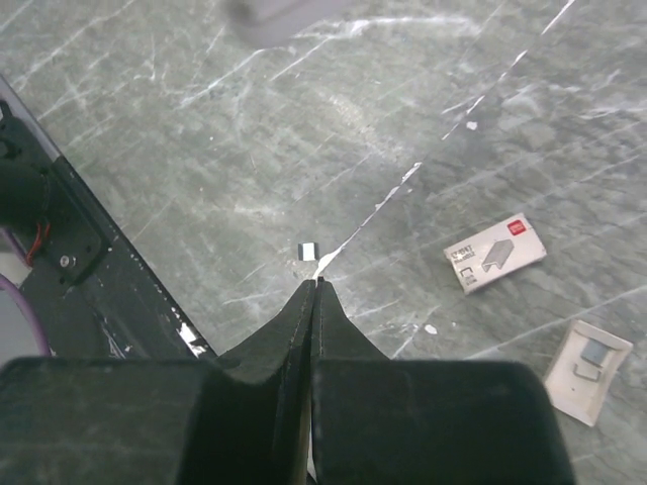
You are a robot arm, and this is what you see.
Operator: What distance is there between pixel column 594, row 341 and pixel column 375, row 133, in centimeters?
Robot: I'd say 19.5 cm.
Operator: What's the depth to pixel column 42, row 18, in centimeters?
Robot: Roughly 42.1 cm from the viewpoint.
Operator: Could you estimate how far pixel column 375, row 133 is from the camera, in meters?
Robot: It's roughly 0.294 m from the lens.
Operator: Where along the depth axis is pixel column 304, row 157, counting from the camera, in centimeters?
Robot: Roughly 30.9 cm from the viewpoint.
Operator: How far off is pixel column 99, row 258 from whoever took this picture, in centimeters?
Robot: It's roughly 35.2 cm from the lens.
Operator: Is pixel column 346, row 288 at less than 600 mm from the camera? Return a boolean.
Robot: true
